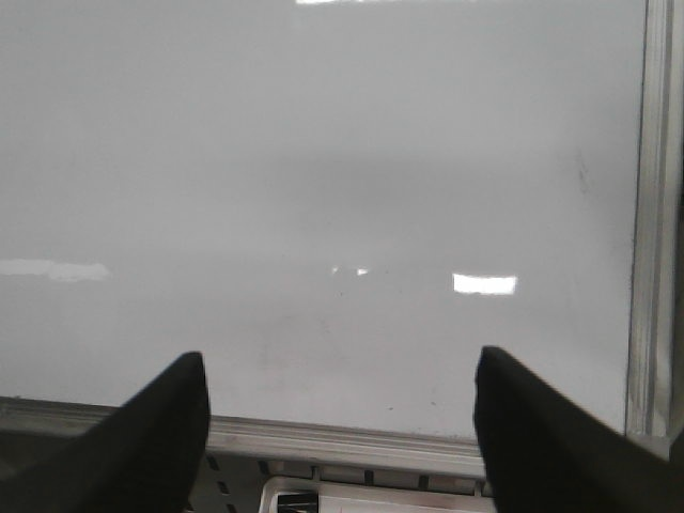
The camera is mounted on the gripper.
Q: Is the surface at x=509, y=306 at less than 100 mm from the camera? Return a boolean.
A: False
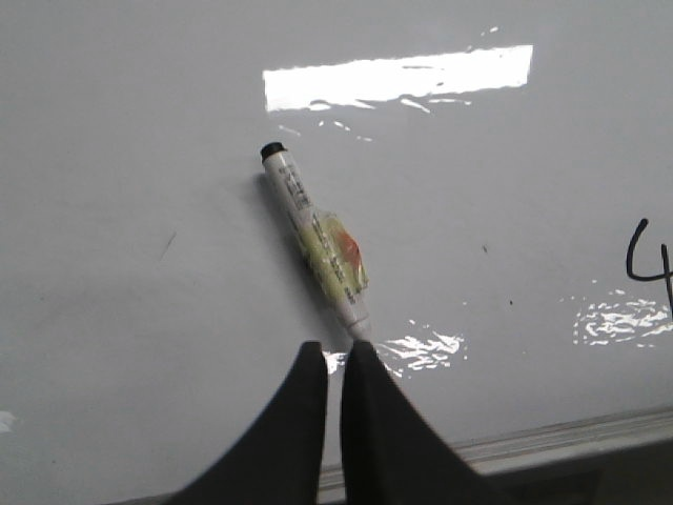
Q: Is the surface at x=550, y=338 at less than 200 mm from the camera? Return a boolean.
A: False
